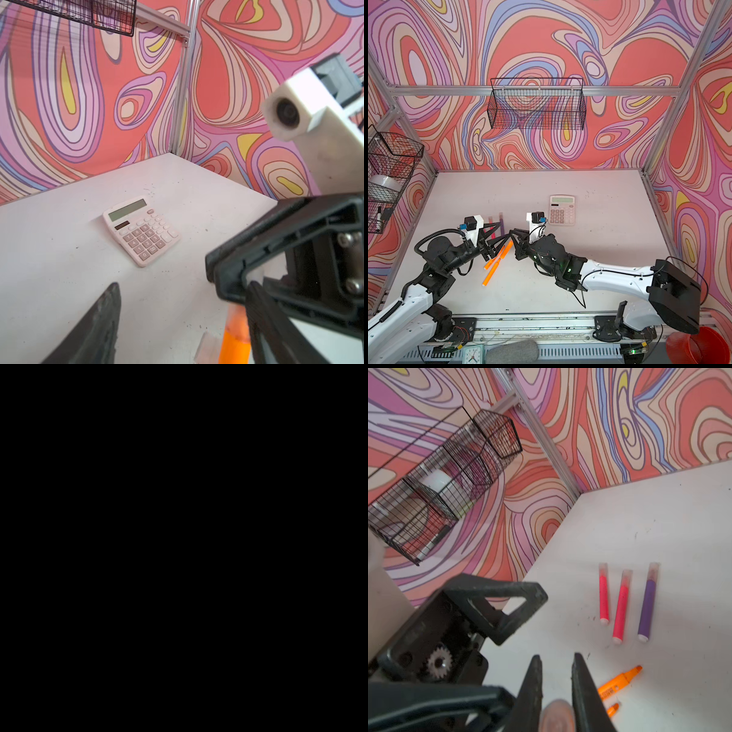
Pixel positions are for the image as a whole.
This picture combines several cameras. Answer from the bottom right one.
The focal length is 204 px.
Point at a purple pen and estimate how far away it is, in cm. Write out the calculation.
Pixel: (648, 607)
Opposite edges: (642, 641), (653, 563)
Apparent size = √((653 − 642)² + (641 − 563)²) = 79 px
Physical size ≈ 13.4 cm
Distance from the camera = focal length × physical size / apparent size = 204 × 13.4 / 79 = 34.6 cm
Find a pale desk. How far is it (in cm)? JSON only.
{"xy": [731, 556], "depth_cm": 30.7}
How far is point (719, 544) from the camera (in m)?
0.330
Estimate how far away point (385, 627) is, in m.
0.129
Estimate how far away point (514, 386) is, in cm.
63.3
